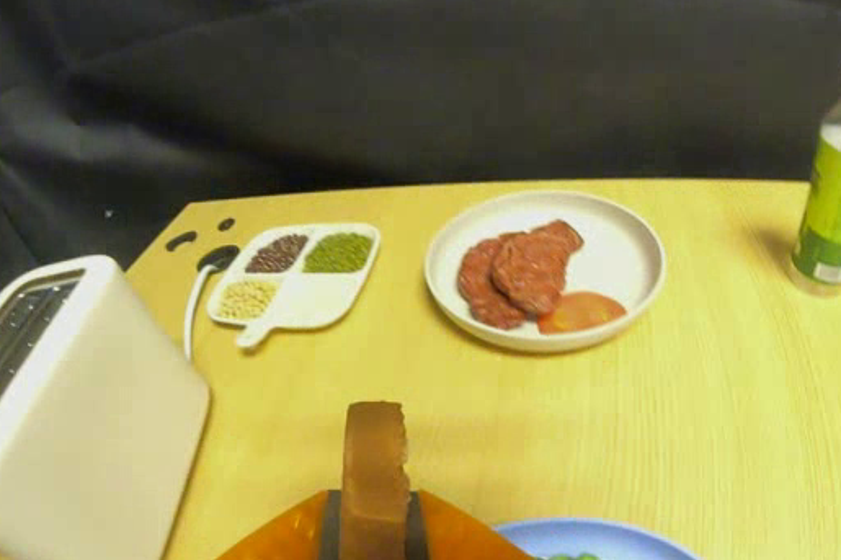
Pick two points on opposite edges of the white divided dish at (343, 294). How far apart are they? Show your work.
Physical size ≈ 16.7 cm
Edge pixels: (206, 305), (377, 255)
Size in pixels = √((377 - 206)² + (305 - 255)²) = 178 px
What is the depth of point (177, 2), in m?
0.526
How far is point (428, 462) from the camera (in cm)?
31.7
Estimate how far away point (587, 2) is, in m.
0.438
